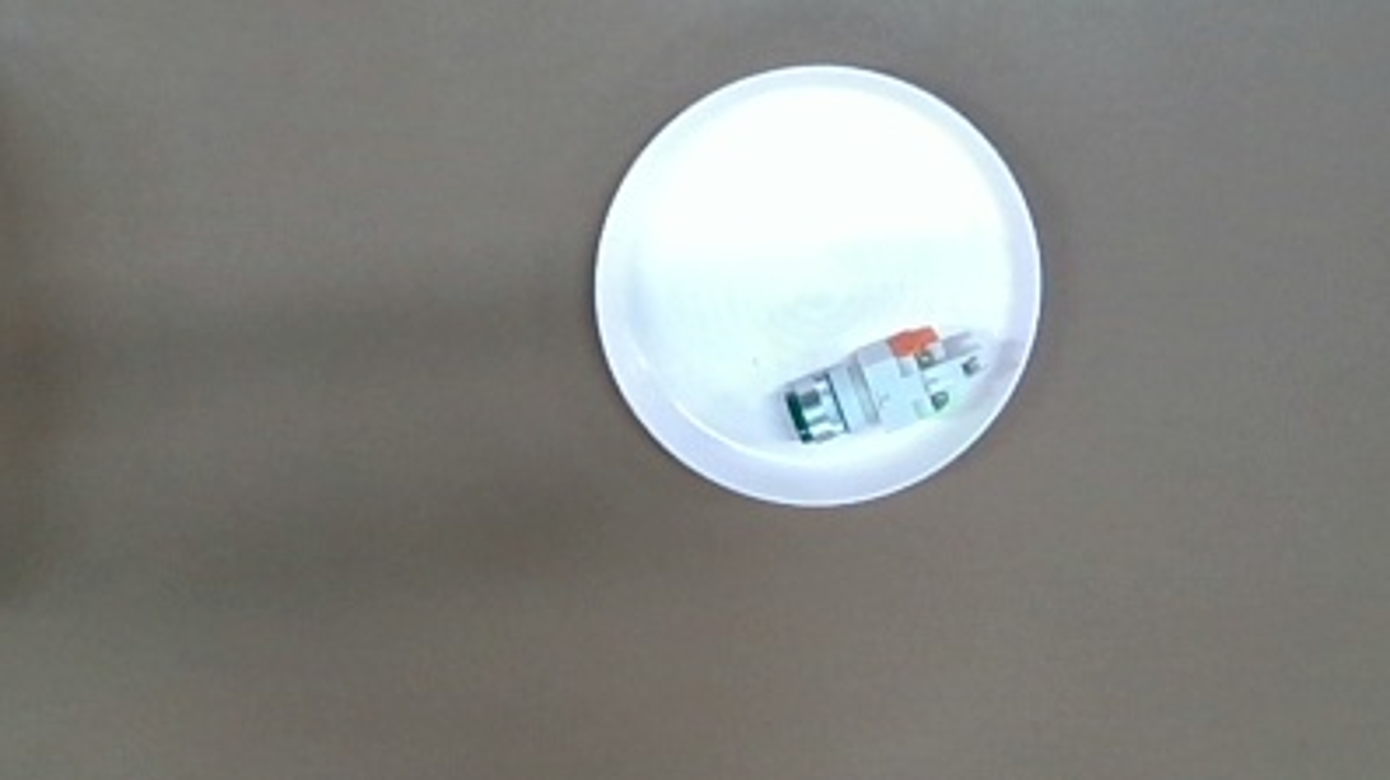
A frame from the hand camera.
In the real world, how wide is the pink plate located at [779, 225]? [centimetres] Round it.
19
